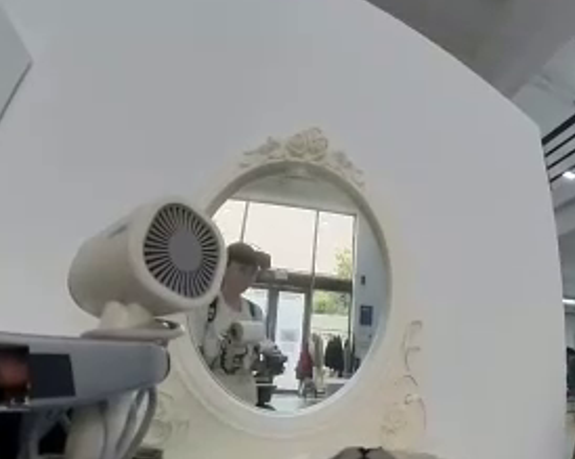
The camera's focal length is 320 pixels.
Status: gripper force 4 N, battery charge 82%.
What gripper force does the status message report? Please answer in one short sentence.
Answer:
The reported gripper force is 4 N.
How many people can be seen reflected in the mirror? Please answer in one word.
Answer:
One
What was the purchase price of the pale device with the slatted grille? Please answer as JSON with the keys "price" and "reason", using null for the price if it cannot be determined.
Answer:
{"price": null, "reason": "The price cannot be determined from the photo."}
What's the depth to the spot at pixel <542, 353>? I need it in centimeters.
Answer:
About 71.5 cm from the camera.
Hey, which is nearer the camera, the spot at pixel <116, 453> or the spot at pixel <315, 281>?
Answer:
It's the spot at pixel <116, 453>.
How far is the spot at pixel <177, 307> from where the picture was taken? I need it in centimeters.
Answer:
I'd estimate 18.9 cm.
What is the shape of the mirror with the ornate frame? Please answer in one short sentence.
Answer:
The mirror is rounded, appearing roughly oval.
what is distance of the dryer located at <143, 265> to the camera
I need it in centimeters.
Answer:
17.7 cm, roughly.
